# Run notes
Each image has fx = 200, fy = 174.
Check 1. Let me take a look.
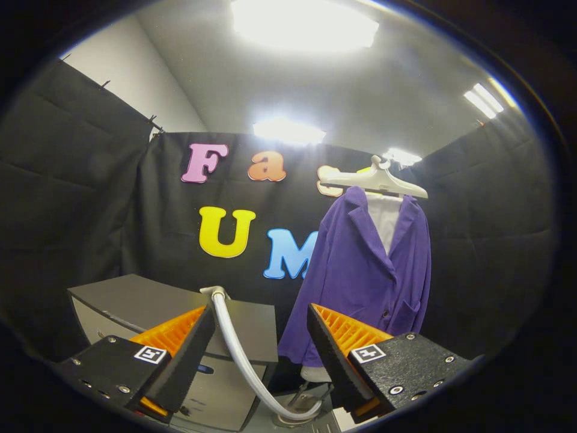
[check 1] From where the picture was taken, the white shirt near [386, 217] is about 51.9 centimeters away.
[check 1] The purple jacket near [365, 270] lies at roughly 46.8 centimeters from the camera.
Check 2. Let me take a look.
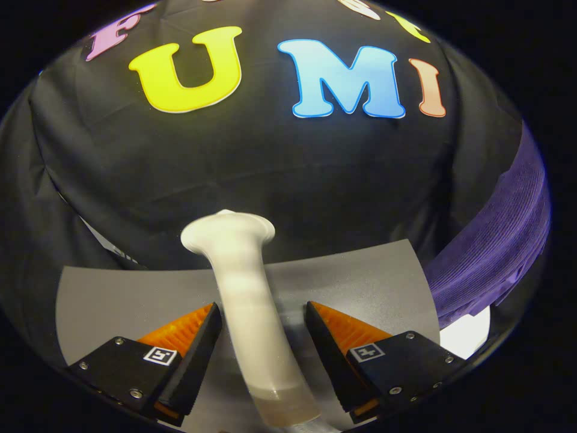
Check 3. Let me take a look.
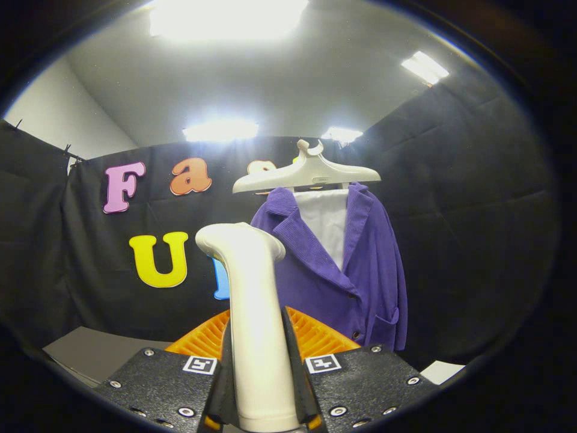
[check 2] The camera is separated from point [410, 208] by 77.0 centimeters.
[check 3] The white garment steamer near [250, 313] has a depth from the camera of 10.1 centimeters.
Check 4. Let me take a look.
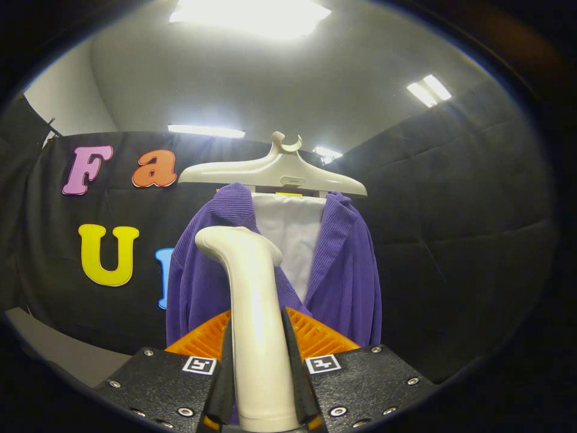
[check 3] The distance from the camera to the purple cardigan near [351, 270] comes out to 38.3 centimeters.
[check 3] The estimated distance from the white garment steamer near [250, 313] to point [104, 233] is 99.9 centimeters.
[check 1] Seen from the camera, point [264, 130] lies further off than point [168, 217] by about 213.1 centimeters.
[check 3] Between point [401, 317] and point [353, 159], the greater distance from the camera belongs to point [353, 159].
